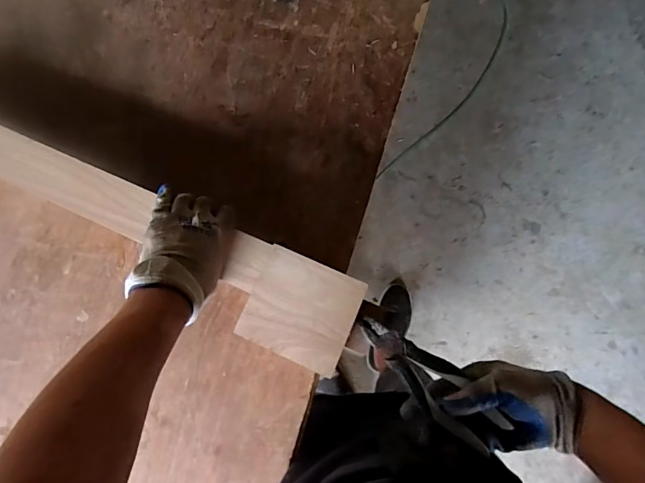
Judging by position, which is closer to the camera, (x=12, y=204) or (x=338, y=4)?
(x=12, y=204)

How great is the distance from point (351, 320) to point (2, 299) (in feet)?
1.593

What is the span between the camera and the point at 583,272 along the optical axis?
1306mm

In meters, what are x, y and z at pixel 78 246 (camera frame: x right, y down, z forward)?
(-0.349, 0.007, 0.562)

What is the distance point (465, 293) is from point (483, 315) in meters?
0.082

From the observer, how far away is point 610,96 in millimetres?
1323

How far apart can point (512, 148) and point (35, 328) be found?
135.2cm

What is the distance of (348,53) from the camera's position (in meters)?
0.612

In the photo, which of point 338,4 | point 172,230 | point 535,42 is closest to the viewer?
point 172,230

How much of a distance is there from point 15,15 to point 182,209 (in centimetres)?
46.0

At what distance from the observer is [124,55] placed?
0.594 m

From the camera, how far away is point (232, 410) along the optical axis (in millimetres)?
546

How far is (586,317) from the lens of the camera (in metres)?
1.292

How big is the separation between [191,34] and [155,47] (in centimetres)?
5.9

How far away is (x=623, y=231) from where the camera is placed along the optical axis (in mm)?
1295

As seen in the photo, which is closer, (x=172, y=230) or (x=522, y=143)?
(x=172, y=230)

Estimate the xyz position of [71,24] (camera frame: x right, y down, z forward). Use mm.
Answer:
(-394, -341, 592)

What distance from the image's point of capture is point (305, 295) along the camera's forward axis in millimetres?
461

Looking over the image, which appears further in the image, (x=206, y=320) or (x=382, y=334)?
(x=206, y=320)

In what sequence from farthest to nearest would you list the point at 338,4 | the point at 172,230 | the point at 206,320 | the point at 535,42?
the point at 535,42
the point at 338,4
the point at 206,320
the point at 172,230

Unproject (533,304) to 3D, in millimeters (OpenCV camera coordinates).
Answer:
(626, 182, 1296)

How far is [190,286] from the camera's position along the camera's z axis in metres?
0.416

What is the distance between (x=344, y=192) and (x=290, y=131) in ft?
0.400
